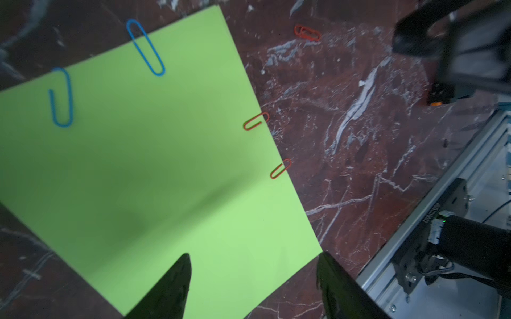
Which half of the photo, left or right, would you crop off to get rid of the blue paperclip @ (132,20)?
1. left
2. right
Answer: 1.
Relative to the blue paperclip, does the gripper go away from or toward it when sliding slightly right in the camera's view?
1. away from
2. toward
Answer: 1.
